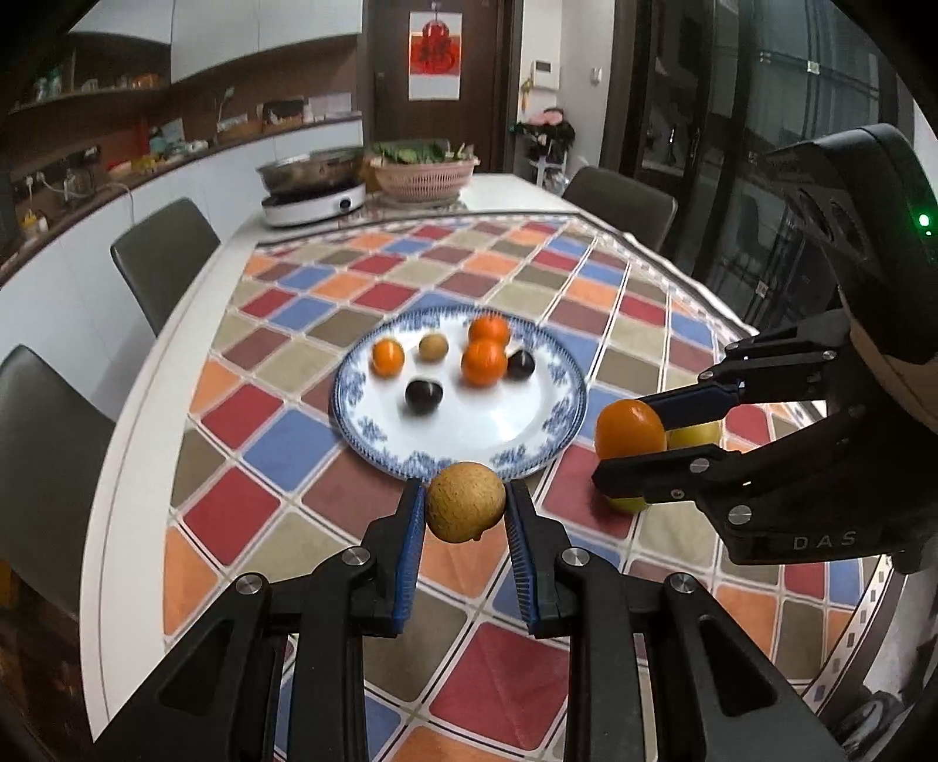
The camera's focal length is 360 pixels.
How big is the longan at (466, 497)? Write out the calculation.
True span ≈ 2.6 cm
Endpoints: (466, 462), (466, 542)
Span in pixels = 542 - 462 = 80 px
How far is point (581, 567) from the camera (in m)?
0.072
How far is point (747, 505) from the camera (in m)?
0.077
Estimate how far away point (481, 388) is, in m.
0.316
